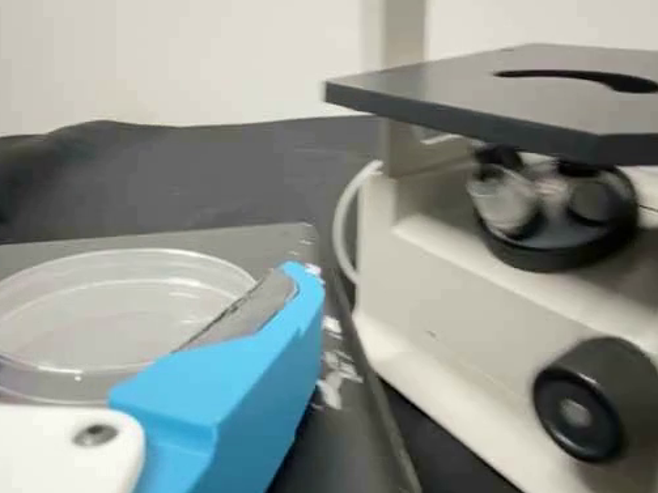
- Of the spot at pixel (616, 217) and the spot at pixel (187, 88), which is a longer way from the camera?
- I think the spot at pixel (187, 88).
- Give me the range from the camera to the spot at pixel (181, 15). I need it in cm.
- Close to 84.1 cm.
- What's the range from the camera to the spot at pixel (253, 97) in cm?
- The spot at pixel (253, 97) sits about 89.3 cm away.
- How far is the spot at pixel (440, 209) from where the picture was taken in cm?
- Looks like 38.9 cm.
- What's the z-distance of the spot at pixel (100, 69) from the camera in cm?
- The spot at pixel (100, 69) sits about 86.7 cm away.
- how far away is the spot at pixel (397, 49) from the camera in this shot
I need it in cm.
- Estimated at 35.5 cm.
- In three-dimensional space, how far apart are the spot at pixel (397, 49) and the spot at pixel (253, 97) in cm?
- approx 57.4 cm
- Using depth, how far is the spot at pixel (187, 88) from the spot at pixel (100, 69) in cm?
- ~13.7 cm
